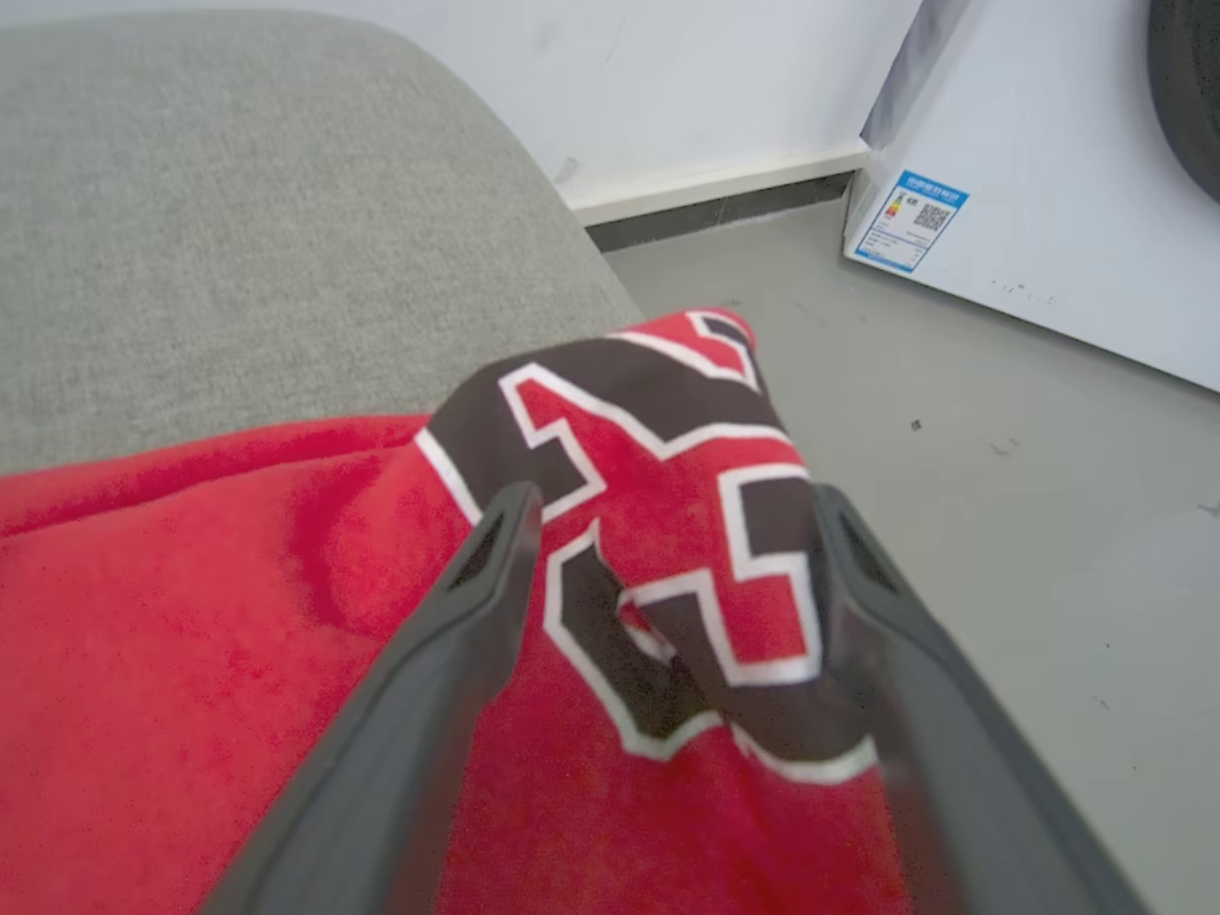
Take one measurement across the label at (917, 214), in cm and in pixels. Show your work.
Actual size ≈ 10.2 cm
Endpoints: (887, 265), (936, 182)
Size in pixels = √((936 − 887)² + (265 − 182)²) = 96 px
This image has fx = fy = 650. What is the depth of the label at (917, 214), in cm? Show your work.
Distance from the camera = focal length × actual size ÷ size in pixels = 650 × 10.2 ÷ 96 = 69.1 cm
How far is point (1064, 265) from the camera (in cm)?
70.8
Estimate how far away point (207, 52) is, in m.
0.218
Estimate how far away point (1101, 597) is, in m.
0.613
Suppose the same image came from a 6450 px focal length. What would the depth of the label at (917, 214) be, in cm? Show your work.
Distance from the camera = focal length × actual size ÷ size in pixels = 6450 × 10.2 ÷ 96 = 685.3 cm
